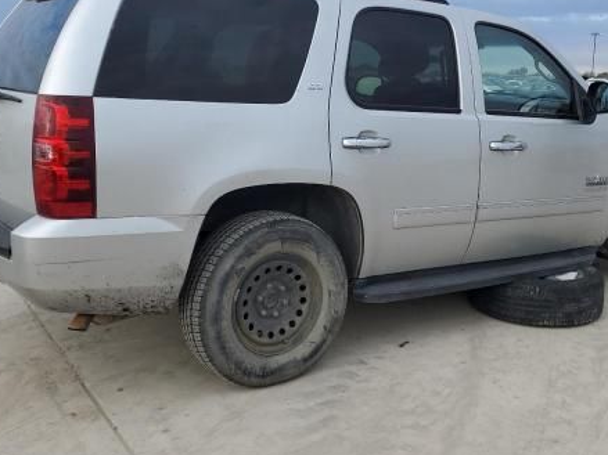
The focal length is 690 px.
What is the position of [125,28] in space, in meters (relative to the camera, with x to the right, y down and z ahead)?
(-0.75, -0.84, 2.86)

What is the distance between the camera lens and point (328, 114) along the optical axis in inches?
130

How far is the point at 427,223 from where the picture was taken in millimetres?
3703

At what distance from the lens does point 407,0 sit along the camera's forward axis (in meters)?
3.71

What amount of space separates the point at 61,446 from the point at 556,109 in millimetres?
3343

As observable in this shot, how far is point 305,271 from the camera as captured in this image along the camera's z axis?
340 cm

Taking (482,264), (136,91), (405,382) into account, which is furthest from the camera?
(482,264)

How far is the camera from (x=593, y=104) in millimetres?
4358

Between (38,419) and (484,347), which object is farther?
(484,347)

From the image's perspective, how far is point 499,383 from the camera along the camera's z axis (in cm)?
348

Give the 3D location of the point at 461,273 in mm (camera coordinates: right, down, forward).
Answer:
(914, 263, 3997)

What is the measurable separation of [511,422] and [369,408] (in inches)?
24.9

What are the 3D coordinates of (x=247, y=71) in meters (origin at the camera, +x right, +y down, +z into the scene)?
(-0.26, -0.72, 3.12)

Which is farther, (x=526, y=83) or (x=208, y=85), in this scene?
(x=526, y=83)

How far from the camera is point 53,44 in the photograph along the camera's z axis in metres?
2.89

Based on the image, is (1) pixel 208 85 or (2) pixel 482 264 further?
(2) pixel 482 264

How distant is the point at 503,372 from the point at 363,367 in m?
0.72

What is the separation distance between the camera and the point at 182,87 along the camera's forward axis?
293cm

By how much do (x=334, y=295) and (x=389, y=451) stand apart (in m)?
0.86

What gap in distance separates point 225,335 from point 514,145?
1.98m

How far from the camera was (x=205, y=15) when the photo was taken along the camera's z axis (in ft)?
9.97

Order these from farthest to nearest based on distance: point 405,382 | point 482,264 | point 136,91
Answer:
1. point 482,264
2. point 405,382
3. point 136,91

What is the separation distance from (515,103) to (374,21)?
1.09 meters
